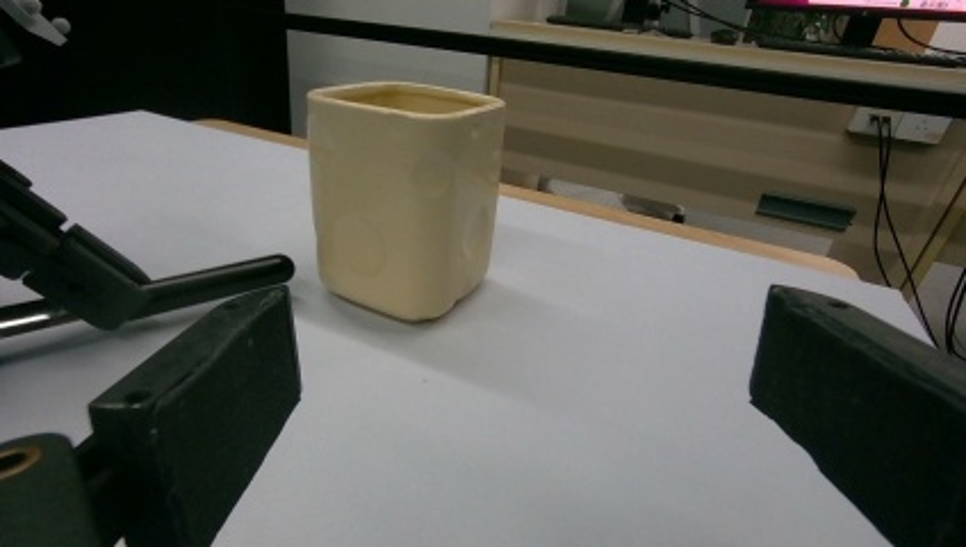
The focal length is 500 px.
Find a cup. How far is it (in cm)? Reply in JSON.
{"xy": [404, 137], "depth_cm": 21.1}
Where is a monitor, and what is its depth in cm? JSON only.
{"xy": [860, 28], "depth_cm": 133.6}
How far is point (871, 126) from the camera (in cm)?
107.6
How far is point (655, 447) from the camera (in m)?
0.204
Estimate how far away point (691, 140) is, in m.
1.289
